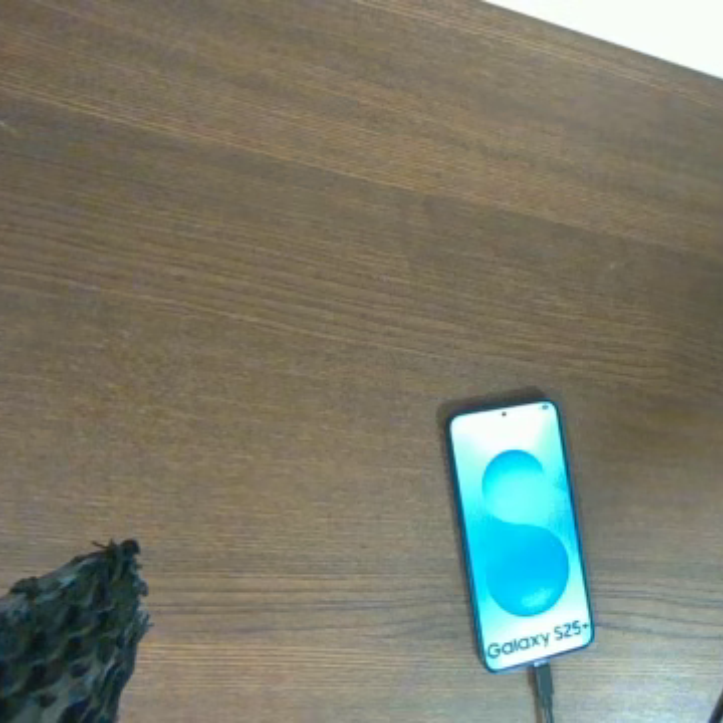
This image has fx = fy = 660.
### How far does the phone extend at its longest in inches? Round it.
6in

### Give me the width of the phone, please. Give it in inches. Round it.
3in

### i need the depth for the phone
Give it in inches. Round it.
16in

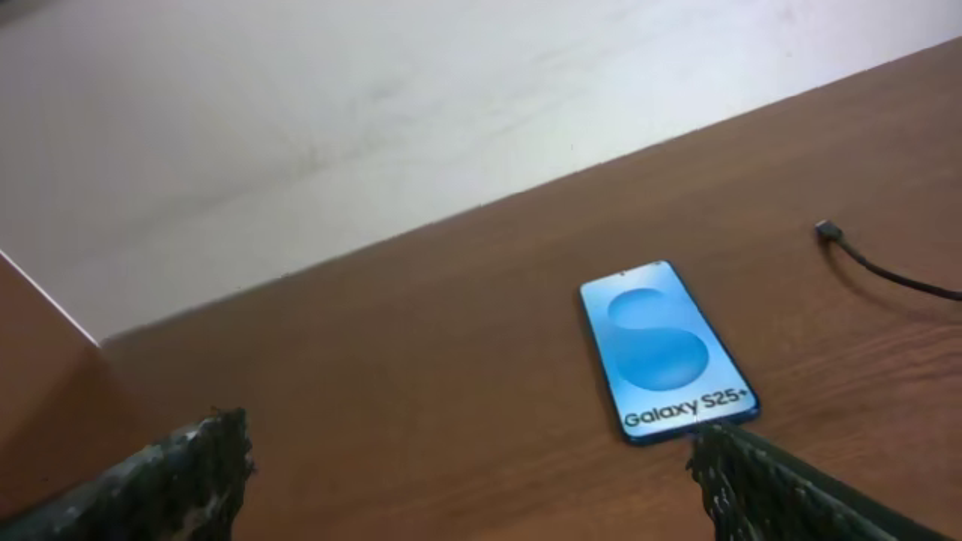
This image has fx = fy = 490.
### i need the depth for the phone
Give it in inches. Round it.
11in

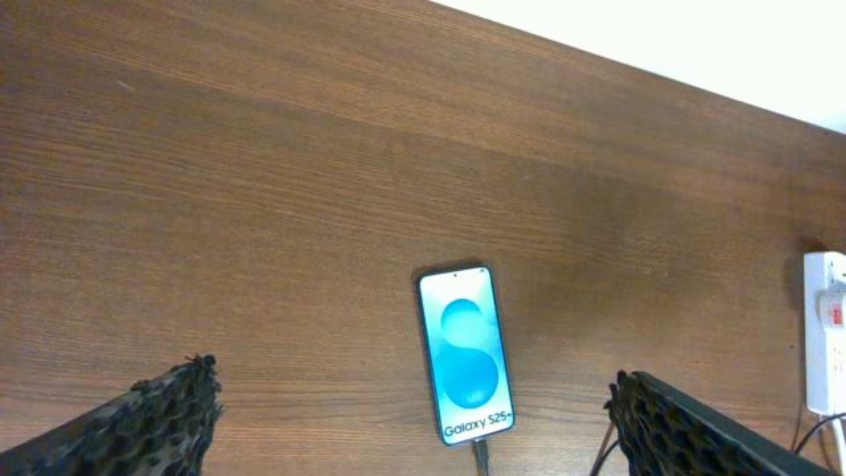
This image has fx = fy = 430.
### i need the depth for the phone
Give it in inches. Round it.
16in

